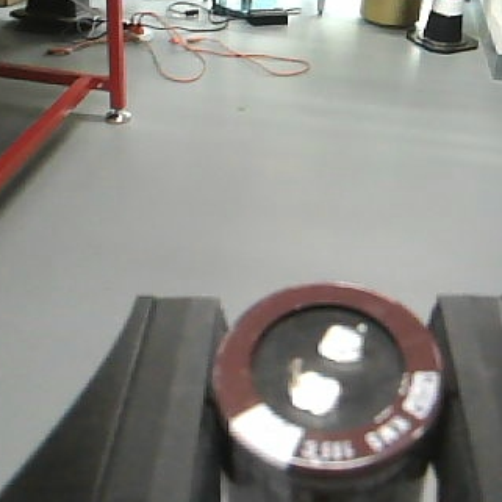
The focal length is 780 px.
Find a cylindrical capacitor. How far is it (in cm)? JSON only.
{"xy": [329, 371], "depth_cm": 9.8}
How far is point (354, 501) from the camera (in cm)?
9.3
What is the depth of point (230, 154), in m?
2.346
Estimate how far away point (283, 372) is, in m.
0.097
